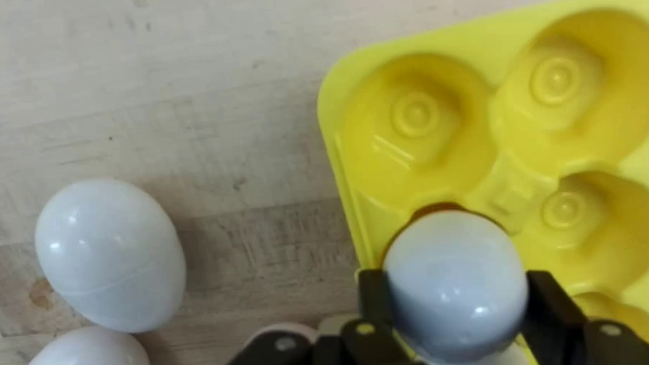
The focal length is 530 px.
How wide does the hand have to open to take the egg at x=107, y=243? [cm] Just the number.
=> 5.8
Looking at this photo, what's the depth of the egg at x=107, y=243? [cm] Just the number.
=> 17.8
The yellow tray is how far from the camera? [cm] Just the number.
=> 18.0
